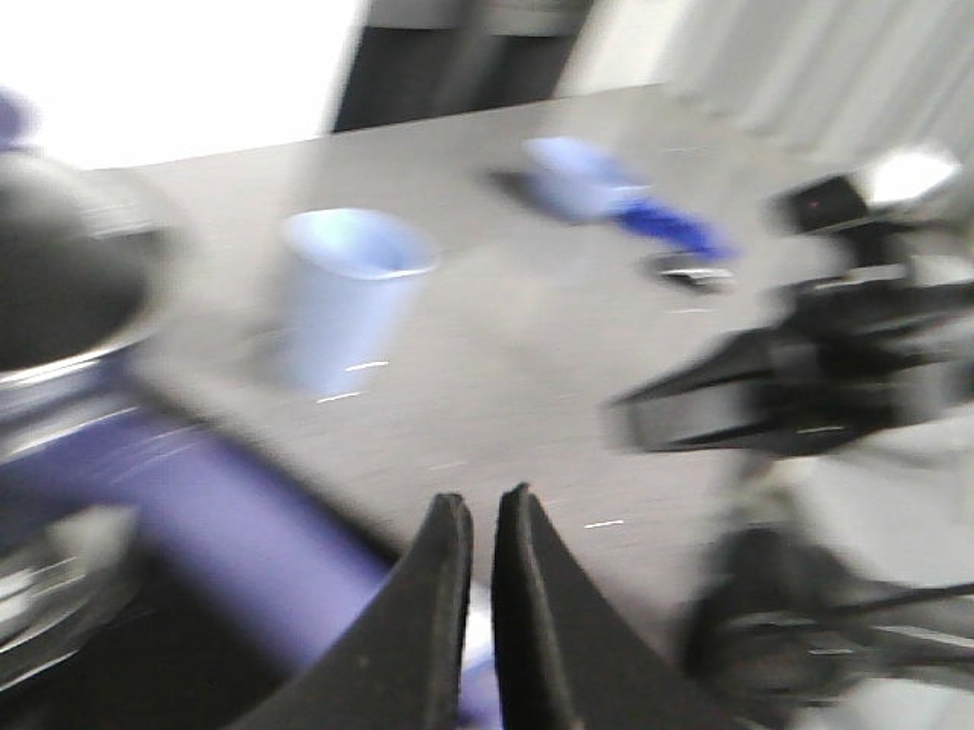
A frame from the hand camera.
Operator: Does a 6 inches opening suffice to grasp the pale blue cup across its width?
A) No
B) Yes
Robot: B
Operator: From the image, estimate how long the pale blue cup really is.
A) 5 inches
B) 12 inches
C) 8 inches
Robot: A
